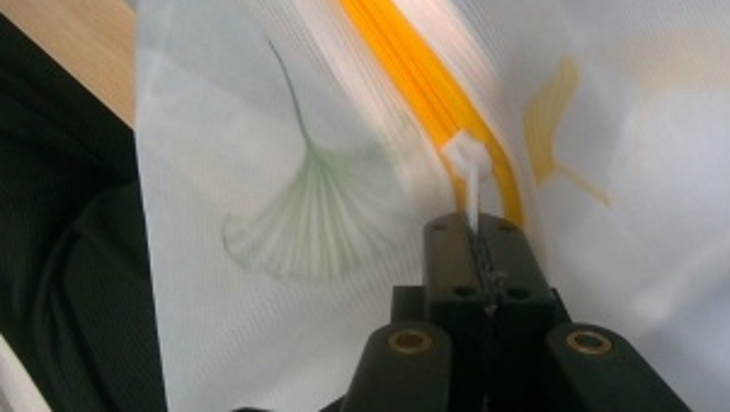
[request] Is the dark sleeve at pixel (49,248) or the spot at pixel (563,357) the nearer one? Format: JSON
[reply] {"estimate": "spot at pixel (563,357)"}
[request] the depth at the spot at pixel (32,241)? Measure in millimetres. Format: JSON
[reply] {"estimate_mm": 297}
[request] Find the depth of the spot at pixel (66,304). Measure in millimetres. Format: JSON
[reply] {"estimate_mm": 275}
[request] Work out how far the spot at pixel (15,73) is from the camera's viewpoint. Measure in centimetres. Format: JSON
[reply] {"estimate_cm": 35.1}
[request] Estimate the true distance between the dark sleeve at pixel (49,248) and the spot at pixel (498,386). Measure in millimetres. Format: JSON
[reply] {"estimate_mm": 286}
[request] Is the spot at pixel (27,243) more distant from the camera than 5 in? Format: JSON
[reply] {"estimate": true}
